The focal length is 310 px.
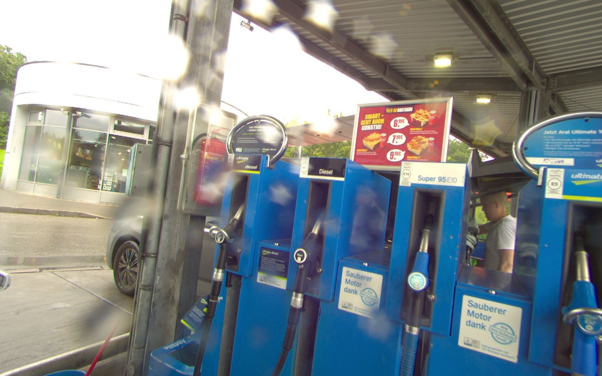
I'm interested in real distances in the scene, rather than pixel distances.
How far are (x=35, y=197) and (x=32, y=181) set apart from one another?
3.52 m

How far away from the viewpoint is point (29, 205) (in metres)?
9.22

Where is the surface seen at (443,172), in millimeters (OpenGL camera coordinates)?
(553, 90, -1210)

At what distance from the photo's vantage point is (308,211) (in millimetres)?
1655

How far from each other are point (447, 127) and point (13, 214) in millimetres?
11152

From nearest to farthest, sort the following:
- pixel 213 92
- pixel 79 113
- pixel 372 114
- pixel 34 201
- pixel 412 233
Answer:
pixel 372 114
pixel 213 92
pixel 412 233
pixel 34 201
pixel 79 113

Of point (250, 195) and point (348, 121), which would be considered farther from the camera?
point (250, 195)

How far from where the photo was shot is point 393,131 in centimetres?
142

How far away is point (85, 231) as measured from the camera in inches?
304

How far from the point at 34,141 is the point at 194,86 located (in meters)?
17.0

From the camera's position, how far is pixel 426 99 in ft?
4.34

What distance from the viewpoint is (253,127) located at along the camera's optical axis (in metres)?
1.34

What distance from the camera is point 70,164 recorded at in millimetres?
13092

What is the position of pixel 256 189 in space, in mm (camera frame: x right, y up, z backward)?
(-202, 30, -1366)

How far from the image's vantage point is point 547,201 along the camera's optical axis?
4.17ft

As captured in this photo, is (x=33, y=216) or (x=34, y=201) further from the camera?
(x=34, y=201)

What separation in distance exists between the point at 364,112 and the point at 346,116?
0.10m

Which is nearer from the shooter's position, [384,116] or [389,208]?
[384,116]

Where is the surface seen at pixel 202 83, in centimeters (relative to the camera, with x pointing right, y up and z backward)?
(-65, 70, -201)

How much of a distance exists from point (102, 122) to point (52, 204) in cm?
590

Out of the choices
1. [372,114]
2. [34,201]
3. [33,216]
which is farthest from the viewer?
[34,201]

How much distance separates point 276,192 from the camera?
145cm

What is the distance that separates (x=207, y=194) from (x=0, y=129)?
40.7 meters
